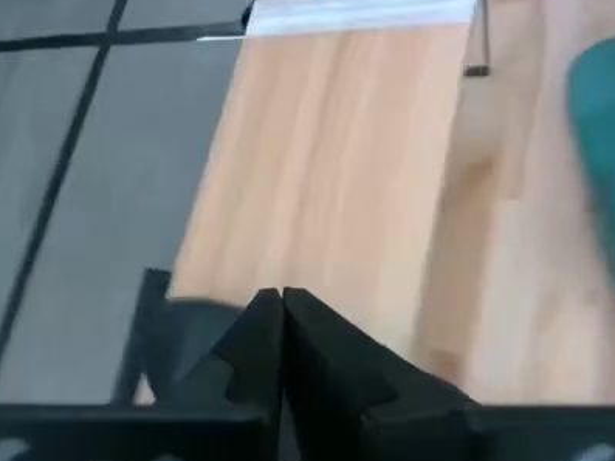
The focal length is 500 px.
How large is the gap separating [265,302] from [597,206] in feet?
1.352

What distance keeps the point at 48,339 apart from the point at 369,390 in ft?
6.230

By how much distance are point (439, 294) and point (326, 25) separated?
0.263 metres

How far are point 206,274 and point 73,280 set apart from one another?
60.27 inches

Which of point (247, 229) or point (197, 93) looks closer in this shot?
point (247, 229)

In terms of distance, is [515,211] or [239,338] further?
[515,211]

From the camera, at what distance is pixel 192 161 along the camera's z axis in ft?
5.572

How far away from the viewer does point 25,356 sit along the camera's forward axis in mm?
1693

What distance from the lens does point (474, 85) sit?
1.755 ft

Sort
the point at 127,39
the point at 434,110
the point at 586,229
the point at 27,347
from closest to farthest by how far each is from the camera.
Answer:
the point at 434,110, the point at 586,229, the point at 27,347, the point at 127,39

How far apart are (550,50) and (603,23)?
48 millimetres

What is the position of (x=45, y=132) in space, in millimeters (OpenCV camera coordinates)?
(-1127, -425, 2023)

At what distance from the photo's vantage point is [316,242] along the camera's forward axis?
1.246 ft

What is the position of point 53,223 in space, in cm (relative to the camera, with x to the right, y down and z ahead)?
(-99.3, -2.6, 184.7)

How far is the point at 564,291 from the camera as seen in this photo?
0.454m

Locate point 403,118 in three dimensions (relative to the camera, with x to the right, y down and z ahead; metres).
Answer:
(0.070, -0.084, 0.385)

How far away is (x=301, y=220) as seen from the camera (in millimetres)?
390

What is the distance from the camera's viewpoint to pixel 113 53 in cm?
202.3

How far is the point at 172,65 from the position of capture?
1876 mm

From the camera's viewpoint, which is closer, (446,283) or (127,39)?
(446,283)

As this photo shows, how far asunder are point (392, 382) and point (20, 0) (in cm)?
304.6

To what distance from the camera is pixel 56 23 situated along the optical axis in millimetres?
2239

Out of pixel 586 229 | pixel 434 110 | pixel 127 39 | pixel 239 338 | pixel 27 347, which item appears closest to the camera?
pixel 239 338
